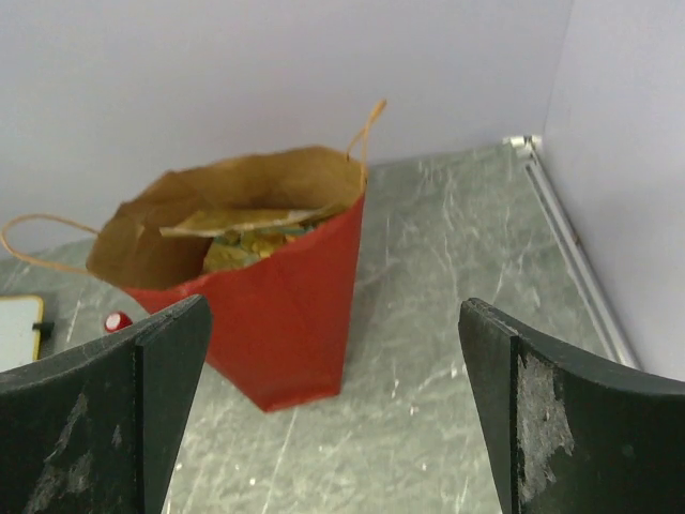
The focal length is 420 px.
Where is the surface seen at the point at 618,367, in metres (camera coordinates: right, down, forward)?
(0.052, 0.022, 0.081)

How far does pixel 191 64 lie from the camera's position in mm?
569

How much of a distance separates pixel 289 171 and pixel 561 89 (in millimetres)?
424

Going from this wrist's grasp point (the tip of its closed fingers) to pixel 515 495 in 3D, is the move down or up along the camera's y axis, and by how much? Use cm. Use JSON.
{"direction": "down", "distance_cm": 4.1}

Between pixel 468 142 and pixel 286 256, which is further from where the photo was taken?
pixel 468 142

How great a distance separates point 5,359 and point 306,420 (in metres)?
0.508

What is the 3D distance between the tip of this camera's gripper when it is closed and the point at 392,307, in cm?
48.9

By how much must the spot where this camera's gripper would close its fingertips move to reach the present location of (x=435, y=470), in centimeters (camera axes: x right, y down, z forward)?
(10.6, 24.6, 35.9)

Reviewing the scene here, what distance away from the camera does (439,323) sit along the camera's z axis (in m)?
0.601

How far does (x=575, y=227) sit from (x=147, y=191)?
0.633 m

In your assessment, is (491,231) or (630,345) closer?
(630,345)

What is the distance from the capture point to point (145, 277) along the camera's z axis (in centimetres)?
54.8

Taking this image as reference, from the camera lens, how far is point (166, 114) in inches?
24.81

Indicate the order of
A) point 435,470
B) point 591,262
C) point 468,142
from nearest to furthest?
point 435,470, point 591,262, point 468,142

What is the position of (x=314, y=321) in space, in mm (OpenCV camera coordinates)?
(-41, 77, 480)

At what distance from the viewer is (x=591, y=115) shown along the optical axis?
55.2 cm

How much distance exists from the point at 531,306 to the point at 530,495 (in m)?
0.540

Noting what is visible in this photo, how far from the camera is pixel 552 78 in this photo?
0.646 meters

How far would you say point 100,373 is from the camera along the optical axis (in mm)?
85

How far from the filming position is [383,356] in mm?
594

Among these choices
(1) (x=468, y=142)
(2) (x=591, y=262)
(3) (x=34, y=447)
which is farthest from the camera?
(1) (x=468, y=142)

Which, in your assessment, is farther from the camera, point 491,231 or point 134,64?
point 491,231

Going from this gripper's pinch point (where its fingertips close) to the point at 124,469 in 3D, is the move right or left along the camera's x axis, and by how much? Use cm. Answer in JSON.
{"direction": "left", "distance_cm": 4.7}

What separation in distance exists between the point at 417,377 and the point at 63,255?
28.90 inches

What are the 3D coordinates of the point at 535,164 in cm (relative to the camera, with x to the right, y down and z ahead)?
(31.7, -15.3, 71.6)

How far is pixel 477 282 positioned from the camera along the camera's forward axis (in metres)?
0.622

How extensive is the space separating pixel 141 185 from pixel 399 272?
0.484 m
